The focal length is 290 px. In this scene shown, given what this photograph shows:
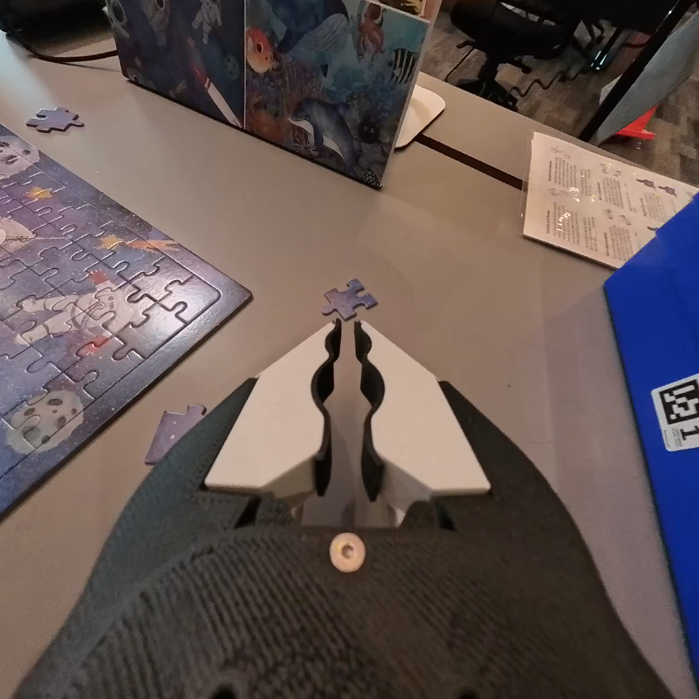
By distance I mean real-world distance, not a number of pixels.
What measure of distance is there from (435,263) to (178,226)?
0.677ft

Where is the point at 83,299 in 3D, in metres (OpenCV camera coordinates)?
(-0.169, -0.032, 0.187)

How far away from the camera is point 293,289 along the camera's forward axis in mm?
214

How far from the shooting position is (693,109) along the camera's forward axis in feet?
8.04

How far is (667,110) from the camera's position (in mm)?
2362

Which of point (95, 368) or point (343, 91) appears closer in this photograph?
point (95, 368)

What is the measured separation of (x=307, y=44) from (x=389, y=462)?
32.1cm

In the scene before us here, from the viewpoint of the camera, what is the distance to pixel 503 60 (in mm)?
1540

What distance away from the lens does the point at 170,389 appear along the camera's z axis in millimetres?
169

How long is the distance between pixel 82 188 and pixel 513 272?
0.36 metres

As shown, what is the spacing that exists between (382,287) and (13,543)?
239mm

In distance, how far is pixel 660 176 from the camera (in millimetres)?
367

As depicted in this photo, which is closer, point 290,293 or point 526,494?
point 526,494

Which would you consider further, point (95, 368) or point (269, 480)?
point (95, 368)

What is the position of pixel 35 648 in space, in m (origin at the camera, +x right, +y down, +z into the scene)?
(-0.124, 0.118, 0.116)

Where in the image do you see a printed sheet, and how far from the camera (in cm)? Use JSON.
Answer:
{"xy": [590, 196], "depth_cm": 32.5}

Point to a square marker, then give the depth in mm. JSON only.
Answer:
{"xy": [682, 403], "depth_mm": 172}

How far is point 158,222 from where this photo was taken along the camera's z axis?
0.23m

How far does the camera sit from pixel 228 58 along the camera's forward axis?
0.861 ft

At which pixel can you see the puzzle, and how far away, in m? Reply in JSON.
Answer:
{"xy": [94, 302], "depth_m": 0.187}
